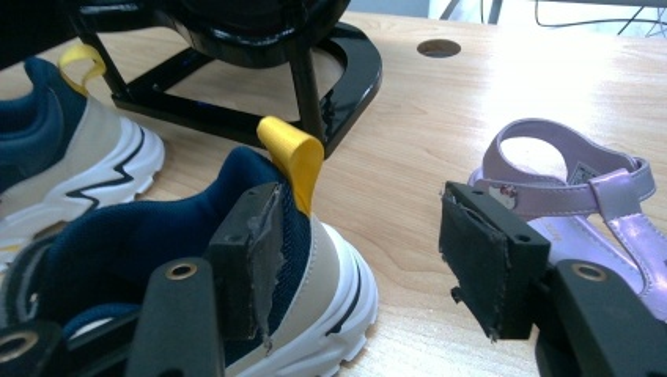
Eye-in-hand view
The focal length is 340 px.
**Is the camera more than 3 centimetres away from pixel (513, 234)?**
yes

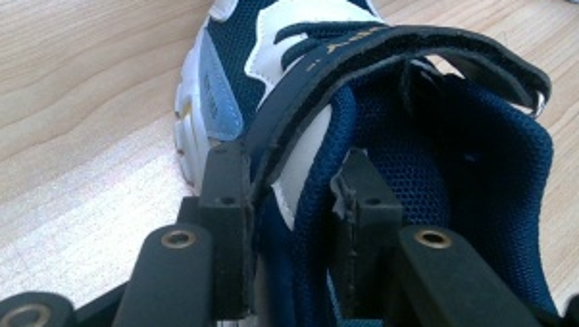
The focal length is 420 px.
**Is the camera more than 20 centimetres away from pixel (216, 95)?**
no

